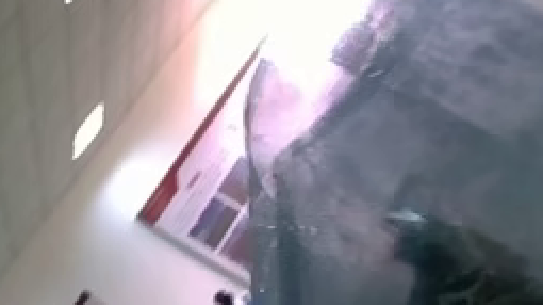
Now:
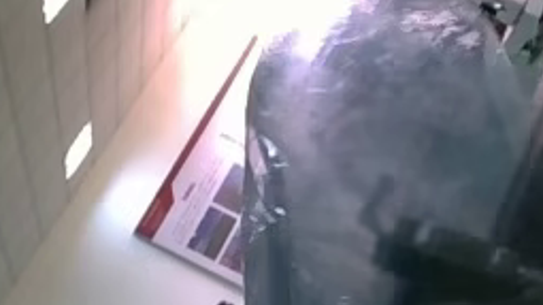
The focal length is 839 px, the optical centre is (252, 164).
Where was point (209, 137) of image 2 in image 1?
[217, 128]
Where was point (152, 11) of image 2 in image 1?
out of view
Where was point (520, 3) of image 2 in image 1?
[538, 16]
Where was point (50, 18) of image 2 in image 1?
out of view
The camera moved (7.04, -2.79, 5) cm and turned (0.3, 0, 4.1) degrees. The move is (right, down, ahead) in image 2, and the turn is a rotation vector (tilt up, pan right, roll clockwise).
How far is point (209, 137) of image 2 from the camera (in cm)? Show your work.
Match in image 1: (217, 128)
Lens distortion: small
Without the rotation = (217, 128) rotated by (-0.3, 0, -4.1) degrees = (215, 135)
Disparity in x = 215 − 209 = 6 px, too small to triangulate
Depth ≈ 927.4 cm
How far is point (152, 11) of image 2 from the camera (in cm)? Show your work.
Match in image 1: out of view, so can't triangulate
Depth ≈ 873.2 cm
